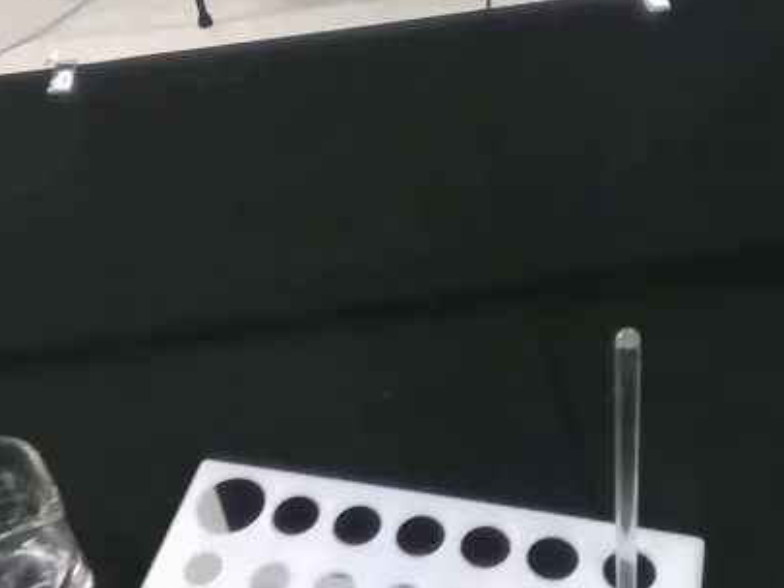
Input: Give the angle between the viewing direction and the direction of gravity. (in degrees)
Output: 46
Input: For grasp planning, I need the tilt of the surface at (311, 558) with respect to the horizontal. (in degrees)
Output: 1
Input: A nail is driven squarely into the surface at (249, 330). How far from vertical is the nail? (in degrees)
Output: 0
